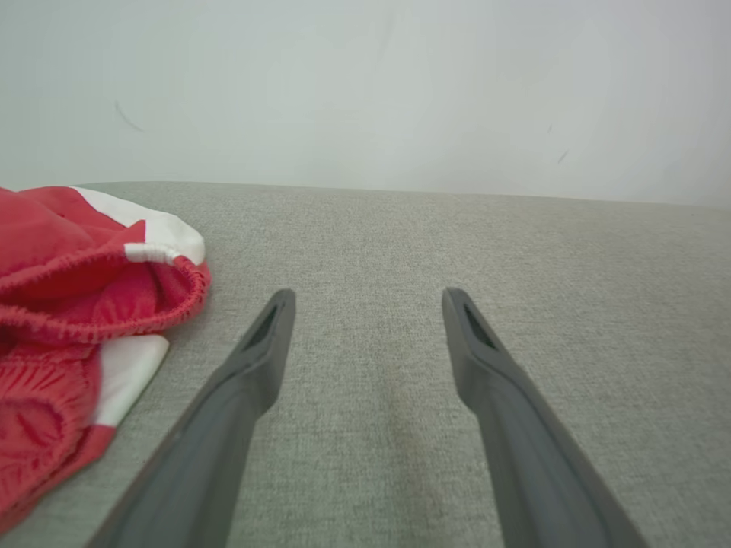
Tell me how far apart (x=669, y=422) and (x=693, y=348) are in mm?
54

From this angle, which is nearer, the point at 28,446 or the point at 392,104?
the point at 28,446

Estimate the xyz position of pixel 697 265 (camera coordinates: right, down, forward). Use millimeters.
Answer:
(216, -6, 236)

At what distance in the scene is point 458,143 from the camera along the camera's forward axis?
1.557ft

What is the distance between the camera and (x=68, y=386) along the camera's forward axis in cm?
10.6

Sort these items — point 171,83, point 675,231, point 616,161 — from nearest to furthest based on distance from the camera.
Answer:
1. point 675,231
2. point 171,83
3. point 616,161

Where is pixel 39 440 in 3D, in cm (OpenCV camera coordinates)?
(-9.8, 5.0, 10.6)

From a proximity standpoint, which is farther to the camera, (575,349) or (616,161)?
(616,161)

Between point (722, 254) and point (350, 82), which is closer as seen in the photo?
point (722, 254)

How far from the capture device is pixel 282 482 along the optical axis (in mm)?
112

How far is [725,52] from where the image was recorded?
43.3 cm

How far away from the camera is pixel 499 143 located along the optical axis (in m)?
0.480

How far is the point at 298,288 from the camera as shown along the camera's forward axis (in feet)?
0.608

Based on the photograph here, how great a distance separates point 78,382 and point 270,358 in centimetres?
7.4

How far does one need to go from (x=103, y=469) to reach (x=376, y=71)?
43.8 cm

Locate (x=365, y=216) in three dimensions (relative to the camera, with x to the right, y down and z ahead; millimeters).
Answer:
(0, -41, 265)

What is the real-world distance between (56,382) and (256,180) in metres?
0.406

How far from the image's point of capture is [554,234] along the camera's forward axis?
258 millimetres

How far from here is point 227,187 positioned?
318 millimetres

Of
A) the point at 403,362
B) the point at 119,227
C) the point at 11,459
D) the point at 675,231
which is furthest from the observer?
the point at 675,231

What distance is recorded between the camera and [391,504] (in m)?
0.109

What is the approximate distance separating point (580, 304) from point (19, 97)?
0.597 m

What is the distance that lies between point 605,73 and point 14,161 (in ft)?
2.441
